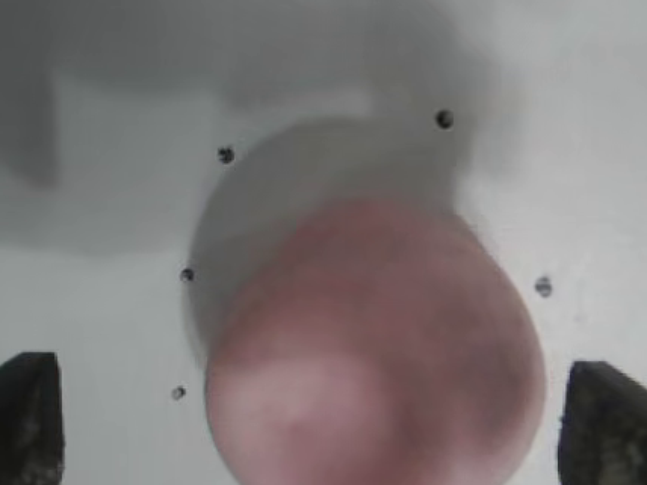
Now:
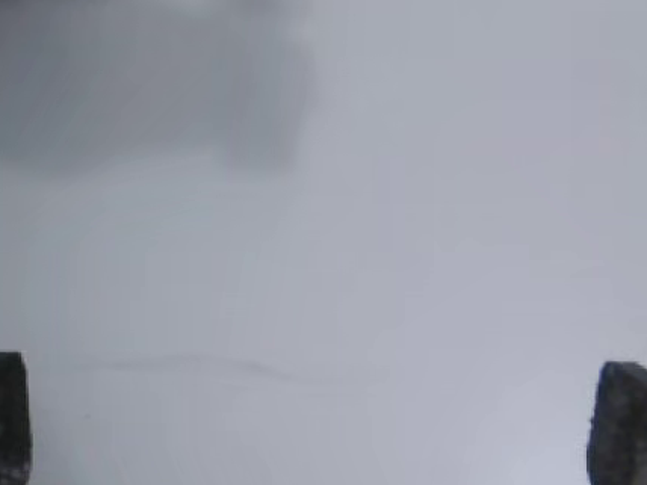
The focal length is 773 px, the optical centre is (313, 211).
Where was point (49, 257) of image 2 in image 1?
out of view
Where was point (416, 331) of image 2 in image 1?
out of view
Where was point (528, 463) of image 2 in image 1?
out of view
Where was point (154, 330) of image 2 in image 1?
out of view
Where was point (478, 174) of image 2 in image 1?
out of view
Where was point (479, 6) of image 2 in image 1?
out of view
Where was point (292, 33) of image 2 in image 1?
out of view
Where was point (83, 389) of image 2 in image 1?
out of view
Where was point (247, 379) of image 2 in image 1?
out of view
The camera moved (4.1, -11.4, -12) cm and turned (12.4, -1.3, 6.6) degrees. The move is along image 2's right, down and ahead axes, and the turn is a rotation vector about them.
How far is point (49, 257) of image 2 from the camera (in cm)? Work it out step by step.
Match in image 1: out of view, so can't triangulate
Depth by eye ~ 28.8 cm
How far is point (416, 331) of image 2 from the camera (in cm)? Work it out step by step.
Match in image 1: out of view, so can't triangulate
Depth by eye ~ 28.7 cm
